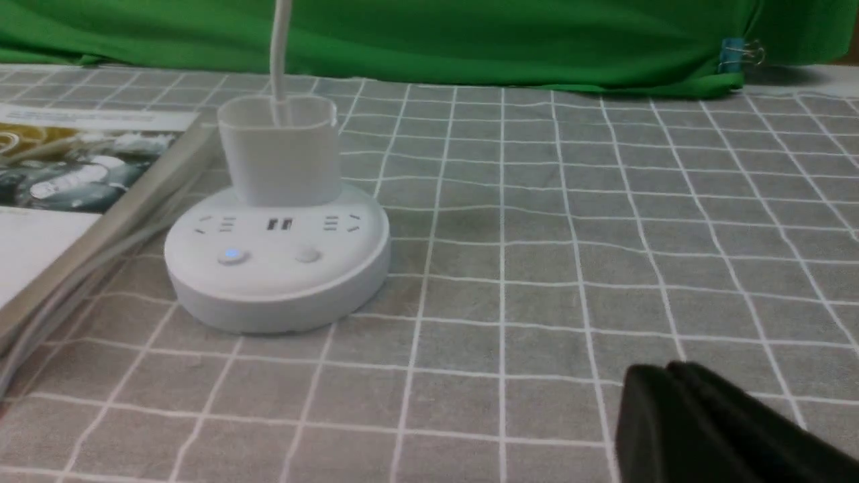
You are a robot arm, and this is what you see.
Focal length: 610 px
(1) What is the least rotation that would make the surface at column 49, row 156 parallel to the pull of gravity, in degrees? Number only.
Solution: 89
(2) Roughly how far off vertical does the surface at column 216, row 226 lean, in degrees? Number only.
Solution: 89
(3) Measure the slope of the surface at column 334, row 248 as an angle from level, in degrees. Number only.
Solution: 1
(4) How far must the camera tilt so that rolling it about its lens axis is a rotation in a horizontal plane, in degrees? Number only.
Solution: 54
